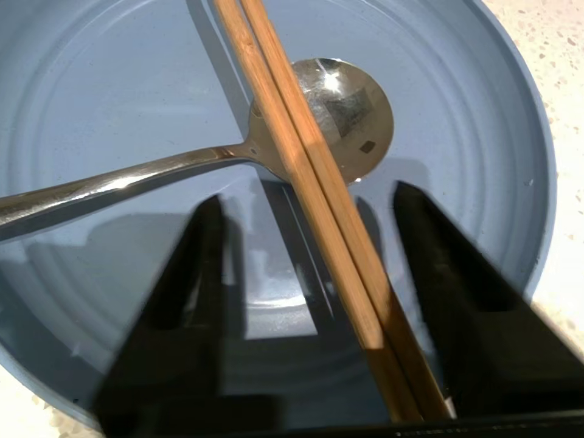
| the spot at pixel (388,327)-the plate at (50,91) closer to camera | The spot at pixel (388,327). |
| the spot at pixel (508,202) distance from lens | 14.0 cm. |
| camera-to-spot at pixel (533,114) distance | 13.8 cm. |
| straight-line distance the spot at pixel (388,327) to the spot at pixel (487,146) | 8.5 cm. |
